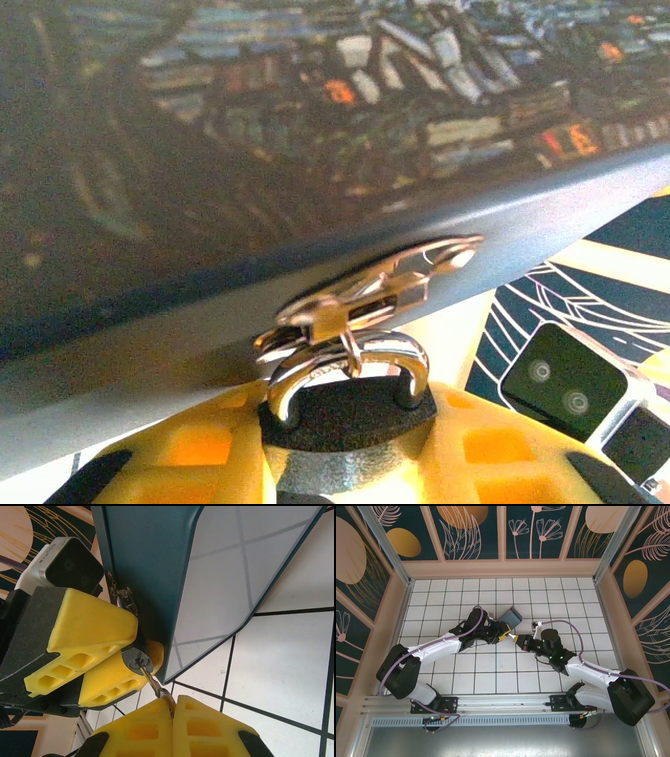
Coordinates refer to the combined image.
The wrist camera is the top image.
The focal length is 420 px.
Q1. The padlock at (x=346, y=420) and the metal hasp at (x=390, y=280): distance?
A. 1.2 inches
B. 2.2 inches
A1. A.

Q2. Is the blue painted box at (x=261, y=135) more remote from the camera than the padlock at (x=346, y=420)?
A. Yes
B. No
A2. B.

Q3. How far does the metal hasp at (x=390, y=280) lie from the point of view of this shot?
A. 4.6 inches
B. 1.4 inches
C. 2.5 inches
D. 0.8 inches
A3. C.

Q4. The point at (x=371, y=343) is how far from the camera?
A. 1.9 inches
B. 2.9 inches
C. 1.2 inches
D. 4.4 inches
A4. B.

